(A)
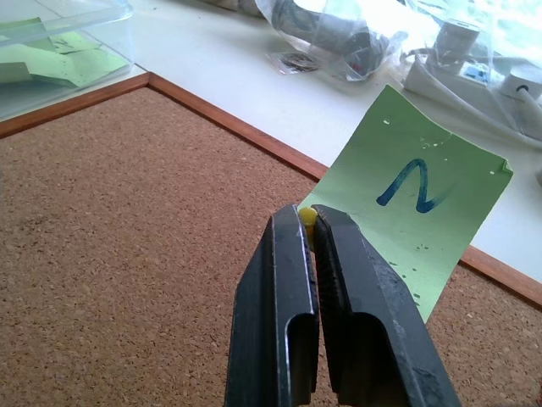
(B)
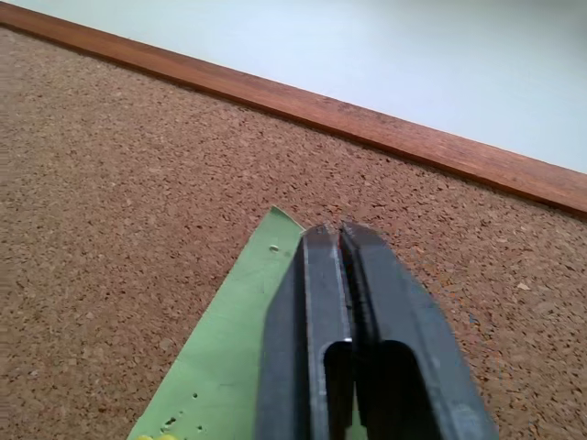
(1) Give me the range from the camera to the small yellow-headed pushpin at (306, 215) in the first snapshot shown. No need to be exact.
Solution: approximately 92 mm
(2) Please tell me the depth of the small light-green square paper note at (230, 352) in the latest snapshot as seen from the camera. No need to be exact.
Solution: approximately 97 mm
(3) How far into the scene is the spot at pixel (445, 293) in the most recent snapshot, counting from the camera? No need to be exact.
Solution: approximately 105 mm
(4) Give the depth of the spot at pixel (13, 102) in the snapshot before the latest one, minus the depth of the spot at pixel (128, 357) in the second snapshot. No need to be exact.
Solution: 174 mm
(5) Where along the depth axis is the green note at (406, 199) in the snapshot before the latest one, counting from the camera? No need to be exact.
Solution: approximately 132 mm
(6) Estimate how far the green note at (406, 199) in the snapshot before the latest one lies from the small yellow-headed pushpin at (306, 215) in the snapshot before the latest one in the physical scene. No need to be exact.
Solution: approximately 60 mm
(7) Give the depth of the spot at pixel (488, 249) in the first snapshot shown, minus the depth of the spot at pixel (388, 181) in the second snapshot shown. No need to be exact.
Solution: 86 mm
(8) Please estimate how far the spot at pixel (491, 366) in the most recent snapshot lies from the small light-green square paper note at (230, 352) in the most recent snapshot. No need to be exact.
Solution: approximately 69 mm
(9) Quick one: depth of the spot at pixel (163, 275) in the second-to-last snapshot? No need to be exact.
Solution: approximately 181 mm
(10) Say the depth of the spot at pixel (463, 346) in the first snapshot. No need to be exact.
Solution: approximately 171 mm
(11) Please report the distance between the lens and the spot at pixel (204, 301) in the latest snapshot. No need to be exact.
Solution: approximately 107 mm
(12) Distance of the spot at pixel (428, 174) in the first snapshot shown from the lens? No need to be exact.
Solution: approximately 129 mm
